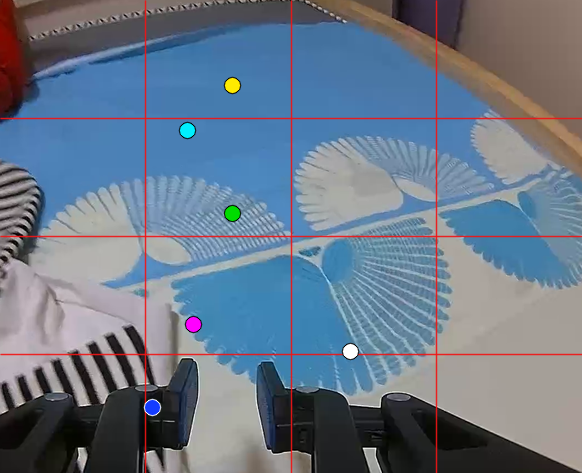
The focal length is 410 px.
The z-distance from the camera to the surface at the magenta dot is 299 mm.
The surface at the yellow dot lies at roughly 612 mm from the camera.
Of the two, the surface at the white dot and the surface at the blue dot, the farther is the surface at the white dot.
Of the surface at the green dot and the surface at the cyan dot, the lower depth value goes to the surface at the green dot.
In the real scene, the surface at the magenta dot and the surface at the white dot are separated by 118 mm, point to point.
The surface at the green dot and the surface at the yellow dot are 307 mm apart.
